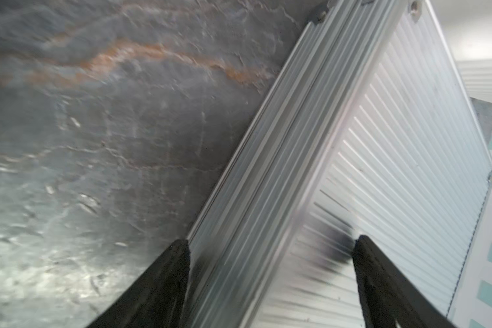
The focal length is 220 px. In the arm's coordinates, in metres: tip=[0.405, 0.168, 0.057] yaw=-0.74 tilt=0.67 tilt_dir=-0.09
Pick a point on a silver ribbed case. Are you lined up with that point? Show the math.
Silver ribbed case: at (362, 154)
Where the gripper would land, going straight down: (270, 258)
Gap right in the picture ~ 0.034 m
Gap up in the picture ~ 0.043 m
Picture right, in the arm's axes = (cos(yaw), sin(yaw)) = (cos(-0.74), sin(-0.74)) = (0.738, -0.674)
Picture up, in the arm's axes = (-sin(yaw), cos(yaw)) = (0.674, 0.738)
Move = gap right * picture right + gap up * picture up = 0.034 * (0.738, -0.674) + 0.043 * (0.674, 0.738) = (0.054, 0.009) m
New position = tip + move = (0.405, 0.168) + (0.054, 0.009) = (0.459, 0.177) m
Length of the move = sqrt(0.054**2 + 0.009**2) = 0.055 m
Lined up (within 0.02 m)? 0.055 >= 0.02, so no
